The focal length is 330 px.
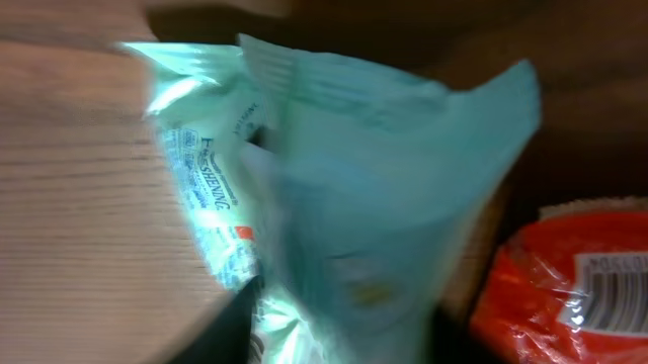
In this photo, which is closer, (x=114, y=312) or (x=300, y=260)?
(x=300, y=260)

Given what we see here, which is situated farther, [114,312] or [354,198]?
[114,312]

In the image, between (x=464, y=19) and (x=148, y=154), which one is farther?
(x=148, y=154)

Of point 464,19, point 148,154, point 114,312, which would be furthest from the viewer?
point 114,312

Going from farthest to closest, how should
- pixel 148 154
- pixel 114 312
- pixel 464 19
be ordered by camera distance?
1. pixel 114 312
2. pixel 148 154
3. pixel 464 19

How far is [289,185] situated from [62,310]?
0.133 metres

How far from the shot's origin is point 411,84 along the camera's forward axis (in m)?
0.083

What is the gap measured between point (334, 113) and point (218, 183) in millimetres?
39

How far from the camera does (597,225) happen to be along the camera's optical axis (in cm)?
8.1

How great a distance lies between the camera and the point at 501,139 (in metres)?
0.090

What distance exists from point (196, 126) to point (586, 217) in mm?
105

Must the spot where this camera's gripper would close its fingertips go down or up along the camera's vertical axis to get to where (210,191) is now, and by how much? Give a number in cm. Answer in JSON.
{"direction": "up", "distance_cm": 3.2}

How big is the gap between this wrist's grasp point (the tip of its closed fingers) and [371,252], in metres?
0.020

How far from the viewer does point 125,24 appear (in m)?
0.079

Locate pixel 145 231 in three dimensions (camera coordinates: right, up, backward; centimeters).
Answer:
(-6.3, -1.8, -11.7)

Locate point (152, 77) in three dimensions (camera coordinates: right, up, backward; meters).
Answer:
(-0.044, 0.027, -0.086)

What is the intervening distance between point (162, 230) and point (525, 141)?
0.121 meters

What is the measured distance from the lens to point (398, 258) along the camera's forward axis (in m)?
0.098

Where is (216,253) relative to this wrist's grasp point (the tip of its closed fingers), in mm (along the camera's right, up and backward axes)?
(-36, 10, -17)

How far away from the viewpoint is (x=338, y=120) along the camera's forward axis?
8.7 centimetres

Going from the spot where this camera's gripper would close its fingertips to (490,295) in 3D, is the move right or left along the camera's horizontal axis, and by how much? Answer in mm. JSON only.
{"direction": "right", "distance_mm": 53}

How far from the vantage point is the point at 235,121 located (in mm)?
88

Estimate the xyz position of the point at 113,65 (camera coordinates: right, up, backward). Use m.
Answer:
(-0.054, 0.030, -0.084)

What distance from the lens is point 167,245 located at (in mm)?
121

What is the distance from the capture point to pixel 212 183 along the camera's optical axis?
0.312 feet

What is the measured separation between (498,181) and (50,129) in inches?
5.29

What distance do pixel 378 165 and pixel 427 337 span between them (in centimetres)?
4.4
